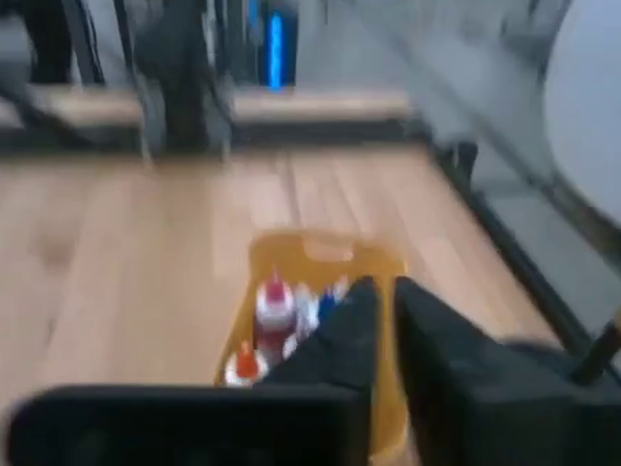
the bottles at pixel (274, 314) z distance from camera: 32.0cm.
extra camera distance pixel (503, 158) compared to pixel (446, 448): 232.8cm.
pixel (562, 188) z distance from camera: 20.4cm.
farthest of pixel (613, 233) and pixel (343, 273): Pixel (343, 273).
